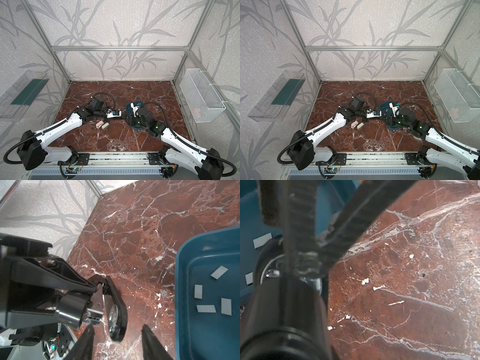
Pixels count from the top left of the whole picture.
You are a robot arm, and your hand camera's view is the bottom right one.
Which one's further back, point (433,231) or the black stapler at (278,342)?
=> Point (433,231) is more distant.
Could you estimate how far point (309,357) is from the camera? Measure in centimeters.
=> About 6.8 cm from the camera.
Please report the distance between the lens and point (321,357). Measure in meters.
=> Close to 0.070 m.
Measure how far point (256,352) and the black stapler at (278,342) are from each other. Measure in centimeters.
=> ~0.6 cm
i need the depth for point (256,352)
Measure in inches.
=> Roughly 2.5 in.
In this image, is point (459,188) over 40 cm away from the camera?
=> Nope
